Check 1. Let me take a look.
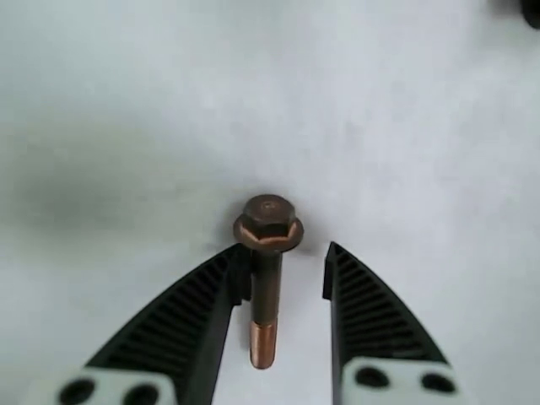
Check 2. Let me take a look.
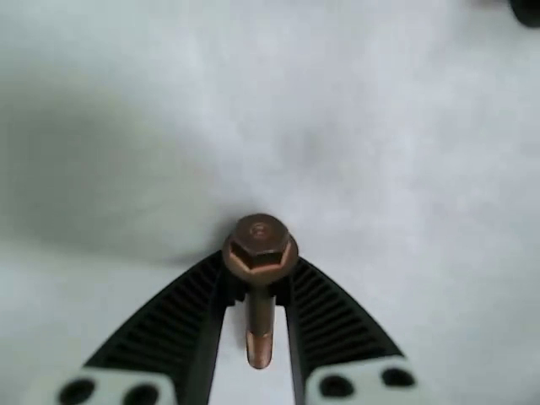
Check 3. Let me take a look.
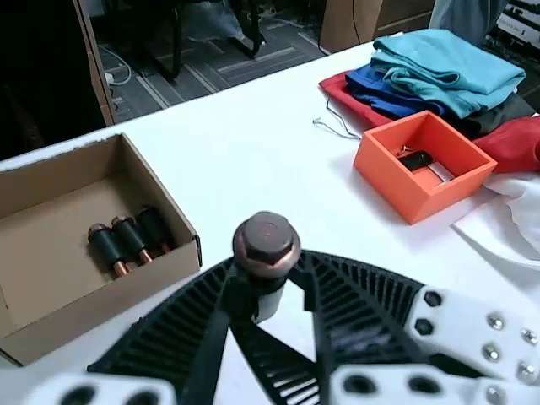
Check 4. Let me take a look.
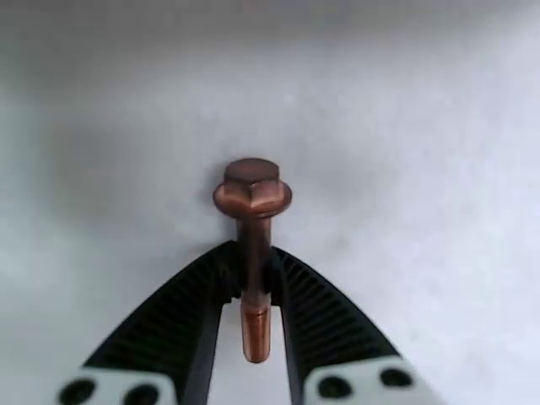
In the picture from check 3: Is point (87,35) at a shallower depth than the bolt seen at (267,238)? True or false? False.
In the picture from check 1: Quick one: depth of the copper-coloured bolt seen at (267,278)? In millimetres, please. It's roughly 125mm from the lens.
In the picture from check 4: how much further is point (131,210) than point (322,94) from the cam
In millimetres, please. 21mm farther.
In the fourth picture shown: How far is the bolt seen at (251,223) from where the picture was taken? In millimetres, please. About 113mm from the camera.
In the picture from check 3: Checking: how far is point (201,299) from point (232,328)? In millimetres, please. ~38mm
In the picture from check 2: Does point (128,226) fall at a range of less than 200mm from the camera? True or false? True.
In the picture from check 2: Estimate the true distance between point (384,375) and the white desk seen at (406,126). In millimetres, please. It comes to 70mm.
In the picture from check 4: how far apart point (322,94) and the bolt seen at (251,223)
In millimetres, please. Looks like 42mm.
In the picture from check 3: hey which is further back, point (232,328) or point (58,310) Looks like point (58,310).
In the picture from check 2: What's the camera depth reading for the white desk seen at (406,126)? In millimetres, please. Close to 113mm.
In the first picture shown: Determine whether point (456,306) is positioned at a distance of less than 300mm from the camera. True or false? True.
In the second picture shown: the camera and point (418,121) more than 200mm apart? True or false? False.
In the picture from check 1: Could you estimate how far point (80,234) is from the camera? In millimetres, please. Around 128mm.
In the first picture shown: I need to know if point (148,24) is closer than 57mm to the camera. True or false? False.
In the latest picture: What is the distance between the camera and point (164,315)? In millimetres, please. Roughly 97mm.
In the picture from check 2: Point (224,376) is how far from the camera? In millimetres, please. 175mm or so.
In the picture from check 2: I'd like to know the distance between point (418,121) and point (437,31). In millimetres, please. Around 24mm.
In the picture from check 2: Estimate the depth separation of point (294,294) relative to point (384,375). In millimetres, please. Around 28mm deeper.
